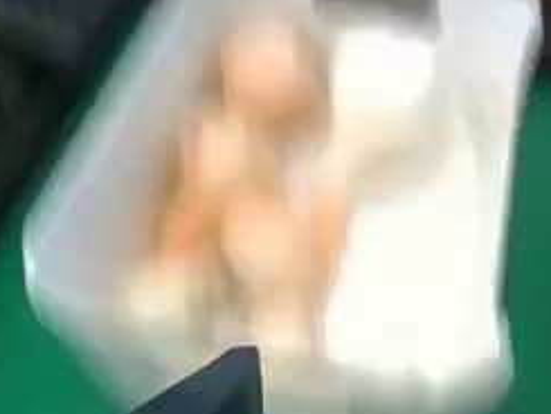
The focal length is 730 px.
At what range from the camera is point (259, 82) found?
0.305m

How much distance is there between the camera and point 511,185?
1.058ft

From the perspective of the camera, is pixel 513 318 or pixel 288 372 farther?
pixel 513 318

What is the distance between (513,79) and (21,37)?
8.32 inches

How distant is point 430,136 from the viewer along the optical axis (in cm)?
32.0

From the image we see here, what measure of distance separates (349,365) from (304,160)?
0.154m

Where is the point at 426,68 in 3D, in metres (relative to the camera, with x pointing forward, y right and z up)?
(0.316, 0.066, 0.060)

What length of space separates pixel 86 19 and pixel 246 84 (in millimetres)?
103

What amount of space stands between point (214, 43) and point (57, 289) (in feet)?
0.455

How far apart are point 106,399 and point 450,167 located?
0.571 feet

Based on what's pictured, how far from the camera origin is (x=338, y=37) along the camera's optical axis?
321mm

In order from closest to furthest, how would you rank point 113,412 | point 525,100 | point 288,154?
point 113,412 → point 288,154 → point 525,100

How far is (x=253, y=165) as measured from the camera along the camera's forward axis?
300mm

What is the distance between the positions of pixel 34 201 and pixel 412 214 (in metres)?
0.158

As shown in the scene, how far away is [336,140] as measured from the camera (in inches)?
12.78

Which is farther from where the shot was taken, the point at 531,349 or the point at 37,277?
the point at 531,349

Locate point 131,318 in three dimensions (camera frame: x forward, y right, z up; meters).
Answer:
(0.199, -0.038, -0.030)

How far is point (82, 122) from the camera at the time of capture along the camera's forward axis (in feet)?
1.122

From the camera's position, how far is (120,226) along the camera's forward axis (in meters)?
0.241

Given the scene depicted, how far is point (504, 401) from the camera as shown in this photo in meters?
0.257

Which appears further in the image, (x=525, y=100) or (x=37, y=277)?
(x=525, y=100)

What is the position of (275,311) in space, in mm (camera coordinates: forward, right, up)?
(261, 1, -38)

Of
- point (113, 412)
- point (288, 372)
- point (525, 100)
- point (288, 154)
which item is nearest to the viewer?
point (288, 372)
